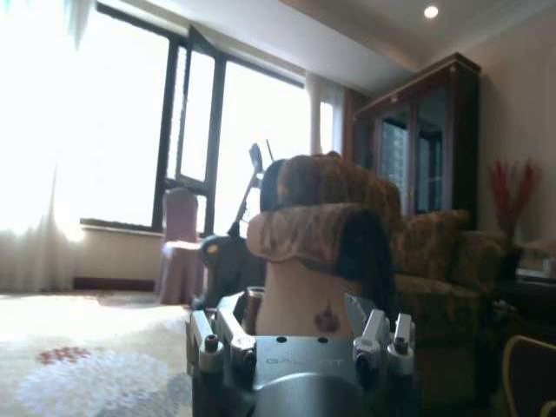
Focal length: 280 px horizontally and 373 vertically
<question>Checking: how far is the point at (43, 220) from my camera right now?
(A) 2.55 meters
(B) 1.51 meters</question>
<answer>A</answer>
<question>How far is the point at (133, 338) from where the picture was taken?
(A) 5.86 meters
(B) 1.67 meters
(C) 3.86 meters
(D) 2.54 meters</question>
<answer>B</answer>
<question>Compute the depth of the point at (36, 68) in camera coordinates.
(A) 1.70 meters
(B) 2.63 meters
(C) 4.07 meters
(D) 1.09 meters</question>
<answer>B</answer>
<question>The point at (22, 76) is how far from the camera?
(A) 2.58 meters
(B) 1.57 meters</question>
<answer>A</answer>
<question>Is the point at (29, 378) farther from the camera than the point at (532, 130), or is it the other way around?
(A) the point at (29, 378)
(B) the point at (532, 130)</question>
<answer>B</answer>
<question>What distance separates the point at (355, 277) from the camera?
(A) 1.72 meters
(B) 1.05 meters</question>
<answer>B</answer>
